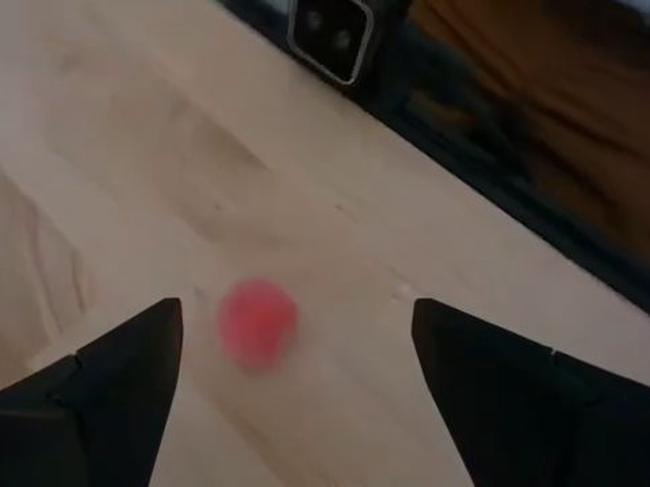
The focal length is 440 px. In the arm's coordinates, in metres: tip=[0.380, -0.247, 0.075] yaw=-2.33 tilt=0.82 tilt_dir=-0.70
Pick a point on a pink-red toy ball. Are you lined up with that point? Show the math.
Pink-red toy ball: pixel (256, 318)
Spot straight below the gripper: (302, 381)
Error right in the picture ≈ -0.018 m
Error up in the picture ≈ 0.025 m
Picture right, in the arm's axes = (cos(yaw), sin(yaw)) = (cos(-2.33), sin(-2.33)) = (-0.688, -0.725)
Picture up, in the arm's axes = (-sin(yaw), cos(yaw)) = (0.725, -0.688)
Move = error right × picture right + error up × picture up = -0.018 × (-0.688, -0.725) + 0.025 × (0.725, -0.688) = (0.031, -0.004) m
Target = tip + move = (0.380, -0.247) + (0.031, -0.004) = (0.411, -0.251) m
Length of the move = √(0.031² + (-0.004)²) = 0.031 m
Lined up (within 0.02 m)? 0.031 ≥ 0.02, so no
